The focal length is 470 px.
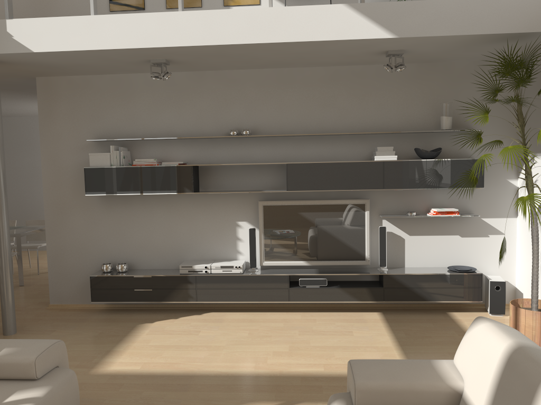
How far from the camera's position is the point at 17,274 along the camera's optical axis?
24.3ft

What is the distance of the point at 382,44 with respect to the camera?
420cm

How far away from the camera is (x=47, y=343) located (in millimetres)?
2892

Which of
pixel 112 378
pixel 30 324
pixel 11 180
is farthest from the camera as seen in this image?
pixel 11 180

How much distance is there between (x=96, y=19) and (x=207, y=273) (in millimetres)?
2745

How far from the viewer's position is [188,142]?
5294mm

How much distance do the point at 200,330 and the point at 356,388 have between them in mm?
2685

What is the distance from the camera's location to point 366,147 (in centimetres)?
517

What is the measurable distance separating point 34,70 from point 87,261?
2.20 meters

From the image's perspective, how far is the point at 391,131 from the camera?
5.13 metres

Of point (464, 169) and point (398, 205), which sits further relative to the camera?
point (398, 205)

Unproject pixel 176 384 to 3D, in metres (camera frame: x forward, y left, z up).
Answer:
(3.55, 0.71, -1.38)

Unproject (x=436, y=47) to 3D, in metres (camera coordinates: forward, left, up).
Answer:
(4.36, -1.55, 1.45)

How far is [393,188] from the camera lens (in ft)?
16.0

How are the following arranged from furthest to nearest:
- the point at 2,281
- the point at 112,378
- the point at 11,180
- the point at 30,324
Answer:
the point at 11,180
the point at 30,324
the point at 2,281
the point at 112,378

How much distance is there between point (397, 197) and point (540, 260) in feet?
4.98

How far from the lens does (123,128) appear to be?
17.5 feet

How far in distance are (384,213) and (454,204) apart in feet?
2.48

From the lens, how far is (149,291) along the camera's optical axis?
16.9 feet

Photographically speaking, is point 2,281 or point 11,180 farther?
point 11,180

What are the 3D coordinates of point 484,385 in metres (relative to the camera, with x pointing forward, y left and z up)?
(2.04, -0.93, -0.80)

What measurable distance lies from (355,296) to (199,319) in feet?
5.54

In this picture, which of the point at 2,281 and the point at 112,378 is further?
the point at 2,281
